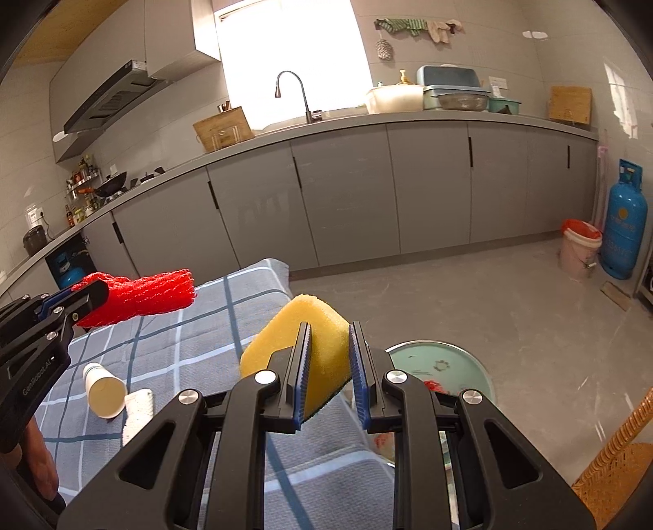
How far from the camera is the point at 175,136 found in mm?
1430

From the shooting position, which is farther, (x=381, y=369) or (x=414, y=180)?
(x=414, y=180)

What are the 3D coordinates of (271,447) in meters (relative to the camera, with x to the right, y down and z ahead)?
(-0.053, 0.171, 0.192)

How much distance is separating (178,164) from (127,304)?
73.93 inches

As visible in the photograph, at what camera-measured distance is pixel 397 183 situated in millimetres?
1077

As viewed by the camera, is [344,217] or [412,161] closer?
[412,161]

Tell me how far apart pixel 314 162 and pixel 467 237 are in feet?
2.881

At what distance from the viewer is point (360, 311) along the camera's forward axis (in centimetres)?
108.4

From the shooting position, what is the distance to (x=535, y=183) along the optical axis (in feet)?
3.278

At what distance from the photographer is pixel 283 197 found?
1.129 metres

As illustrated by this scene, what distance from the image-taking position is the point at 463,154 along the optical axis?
38.52 inches

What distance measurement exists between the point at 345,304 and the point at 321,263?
27.1 cm

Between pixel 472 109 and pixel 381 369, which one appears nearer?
pixel 381 369

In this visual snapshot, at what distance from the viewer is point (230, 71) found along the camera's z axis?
1.221m

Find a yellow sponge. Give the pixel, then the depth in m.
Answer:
(295, 313), 0.138 m

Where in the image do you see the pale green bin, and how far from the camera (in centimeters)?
(445,363), 38.5 centimeters

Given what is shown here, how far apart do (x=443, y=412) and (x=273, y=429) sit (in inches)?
2.03

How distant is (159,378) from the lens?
286 mm

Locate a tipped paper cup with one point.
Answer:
[104, 389]

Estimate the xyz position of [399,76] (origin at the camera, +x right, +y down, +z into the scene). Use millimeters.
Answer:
(464, -1229, 1225)

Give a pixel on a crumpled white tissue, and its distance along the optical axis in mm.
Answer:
[137,412], 212 mm
